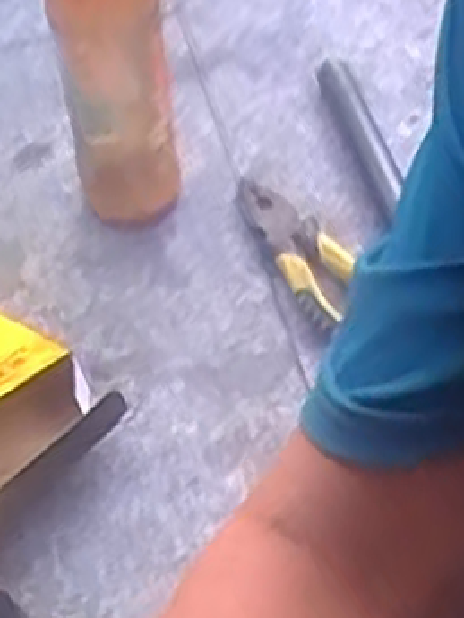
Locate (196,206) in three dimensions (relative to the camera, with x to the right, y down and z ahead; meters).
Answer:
(-0.023, -0.065, 0.770)

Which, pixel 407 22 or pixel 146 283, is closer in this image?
pixel 146 283

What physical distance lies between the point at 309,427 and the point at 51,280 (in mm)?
452

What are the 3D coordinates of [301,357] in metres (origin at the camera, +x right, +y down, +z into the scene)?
(0.041, 0.029, 0.693)

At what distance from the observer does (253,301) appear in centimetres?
71.9

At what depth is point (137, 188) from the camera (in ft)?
2.481

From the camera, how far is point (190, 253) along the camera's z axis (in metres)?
0.750

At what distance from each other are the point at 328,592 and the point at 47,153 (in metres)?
0.573

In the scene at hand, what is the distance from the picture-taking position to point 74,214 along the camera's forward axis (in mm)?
776

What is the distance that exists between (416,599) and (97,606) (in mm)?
330

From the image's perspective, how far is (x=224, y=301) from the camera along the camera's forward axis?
2.370ft

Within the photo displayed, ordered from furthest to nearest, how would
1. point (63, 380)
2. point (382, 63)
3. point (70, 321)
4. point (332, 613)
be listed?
point (382, 63)
point (70, 321)
point (63, 380)
point (332, 613)

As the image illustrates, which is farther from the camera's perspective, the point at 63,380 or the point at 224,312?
the point at 224,312

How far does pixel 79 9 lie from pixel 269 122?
19.2 cm

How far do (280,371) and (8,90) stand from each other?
0.310 metres

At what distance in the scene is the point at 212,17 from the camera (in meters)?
0.881

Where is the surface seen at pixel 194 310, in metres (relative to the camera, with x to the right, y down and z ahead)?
(-0.023, 0.002, 0.722)

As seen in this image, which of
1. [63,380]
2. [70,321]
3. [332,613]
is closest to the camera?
[332,613]

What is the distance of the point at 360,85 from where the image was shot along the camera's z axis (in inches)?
33.32

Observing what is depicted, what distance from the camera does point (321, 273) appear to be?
0.724 m

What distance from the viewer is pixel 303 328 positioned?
702 mm

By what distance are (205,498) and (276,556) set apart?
33.4 centimetres

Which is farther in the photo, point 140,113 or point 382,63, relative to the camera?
point 382,63
